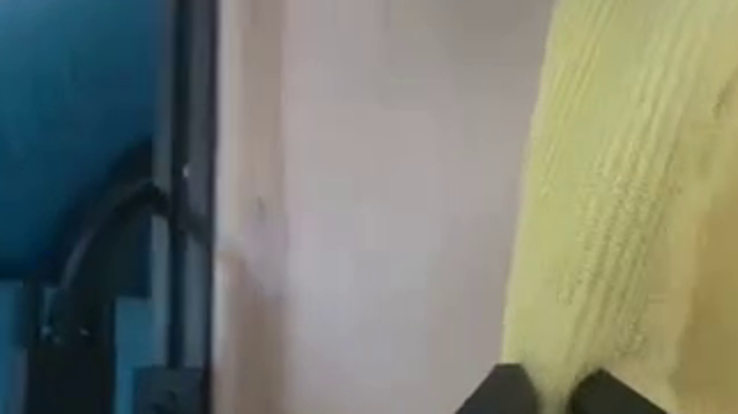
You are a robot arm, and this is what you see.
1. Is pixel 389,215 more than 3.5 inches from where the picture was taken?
Yes
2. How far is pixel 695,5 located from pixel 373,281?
Approximately 3.5 inches
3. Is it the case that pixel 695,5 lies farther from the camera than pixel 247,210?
No
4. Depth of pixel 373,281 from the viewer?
Approximately 6.7 inches
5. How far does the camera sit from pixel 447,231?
Approximately 6.4 inches
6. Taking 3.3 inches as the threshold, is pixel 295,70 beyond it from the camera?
Yes
